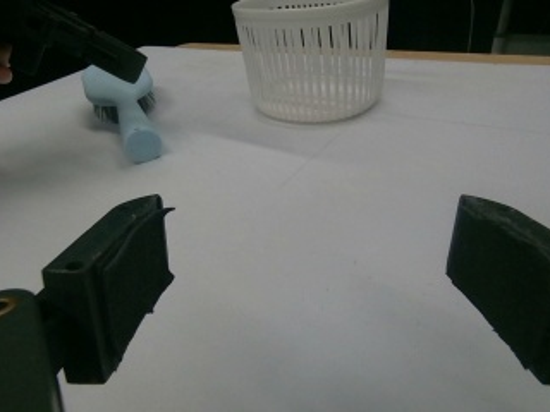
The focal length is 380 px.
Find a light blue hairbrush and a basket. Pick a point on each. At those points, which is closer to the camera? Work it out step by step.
Light blue hairbrush: at (122, 100), depth ≈ 36.6 cm
Basket: at (311, 42), depth ≈ 27.9 cm
Depths: 27.9 < 36.6
Answer: basket
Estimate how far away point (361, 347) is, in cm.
15.4
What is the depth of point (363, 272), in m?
0.187
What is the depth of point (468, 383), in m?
0.136
